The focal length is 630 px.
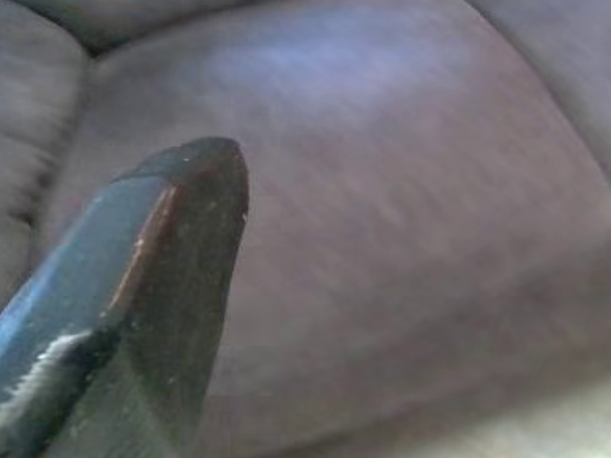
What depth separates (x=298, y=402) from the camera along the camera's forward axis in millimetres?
528

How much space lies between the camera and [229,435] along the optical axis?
535 mm

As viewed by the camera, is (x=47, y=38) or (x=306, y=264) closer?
(x=306, y=264)

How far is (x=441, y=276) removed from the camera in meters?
0.491

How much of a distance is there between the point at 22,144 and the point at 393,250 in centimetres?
35.1

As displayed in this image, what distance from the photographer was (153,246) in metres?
0.068

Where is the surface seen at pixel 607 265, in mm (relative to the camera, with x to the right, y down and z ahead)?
(253, 32, 506)

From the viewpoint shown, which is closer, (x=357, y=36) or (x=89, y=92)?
(x=357, y=36)

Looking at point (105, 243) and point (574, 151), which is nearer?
point (105, 243)

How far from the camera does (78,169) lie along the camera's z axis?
59.8 centimetres

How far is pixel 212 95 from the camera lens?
619mm

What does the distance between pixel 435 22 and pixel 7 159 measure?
1.430 feet

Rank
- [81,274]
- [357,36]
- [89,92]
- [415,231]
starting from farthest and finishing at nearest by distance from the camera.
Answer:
[89,92] → [357,36] → [415,231] → [81,274]

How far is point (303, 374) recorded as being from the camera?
0.511 meters

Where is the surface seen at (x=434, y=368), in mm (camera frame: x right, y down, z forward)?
(110, 118, 540)

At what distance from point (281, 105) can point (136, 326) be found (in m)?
0.524

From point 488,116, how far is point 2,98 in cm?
45.4

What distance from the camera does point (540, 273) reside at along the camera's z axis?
500 millimetres

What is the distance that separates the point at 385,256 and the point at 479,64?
0.221 metres

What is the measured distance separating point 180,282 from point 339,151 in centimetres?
45.7

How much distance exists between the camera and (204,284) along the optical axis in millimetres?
82

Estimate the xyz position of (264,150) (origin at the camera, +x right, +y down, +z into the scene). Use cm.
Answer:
(-3.5, -6.8, 53.9)

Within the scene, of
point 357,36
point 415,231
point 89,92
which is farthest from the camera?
point 89,92
